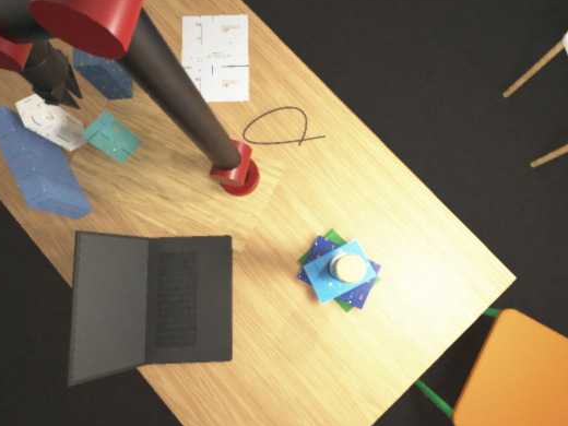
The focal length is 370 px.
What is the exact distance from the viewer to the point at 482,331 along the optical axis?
1621mm

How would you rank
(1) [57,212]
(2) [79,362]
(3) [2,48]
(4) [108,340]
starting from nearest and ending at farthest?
(3) [2,48], (2) [79,362], (4) [108,340], (1) [57,212]

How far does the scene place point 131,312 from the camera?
1008mm

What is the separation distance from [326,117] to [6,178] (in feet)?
3.224

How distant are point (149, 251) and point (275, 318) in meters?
0.410

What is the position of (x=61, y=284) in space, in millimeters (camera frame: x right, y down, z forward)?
(-1019, 331, 1761)

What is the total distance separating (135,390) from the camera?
65.40 inches

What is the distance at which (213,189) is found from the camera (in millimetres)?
1121

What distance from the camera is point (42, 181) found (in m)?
0.950

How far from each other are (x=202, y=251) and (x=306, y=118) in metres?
0.509

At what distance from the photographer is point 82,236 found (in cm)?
91.6

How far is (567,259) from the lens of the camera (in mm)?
1654

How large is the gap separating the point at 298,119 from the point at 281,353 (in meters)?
0.695

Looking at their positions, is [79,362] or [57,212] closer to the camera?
[79,362]

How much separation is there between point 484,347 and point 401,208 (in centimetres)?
57.6

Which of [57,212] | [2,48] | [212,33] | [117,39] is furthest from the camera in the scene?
[212,33]

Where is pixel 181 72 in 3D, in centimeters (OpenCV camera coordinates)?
(-15.2, -21.1, 57.0)

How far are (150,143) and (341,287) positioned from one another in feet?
2.358

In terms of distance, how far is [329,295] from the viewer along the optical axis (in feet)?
3.338

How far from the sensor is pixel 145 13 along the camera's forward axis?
0.464 m

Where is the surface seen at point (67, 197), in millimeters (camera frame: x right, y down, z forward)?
(-578, -42, 1027)

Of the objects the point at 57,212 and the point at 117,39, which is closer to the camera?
the point at 117,39
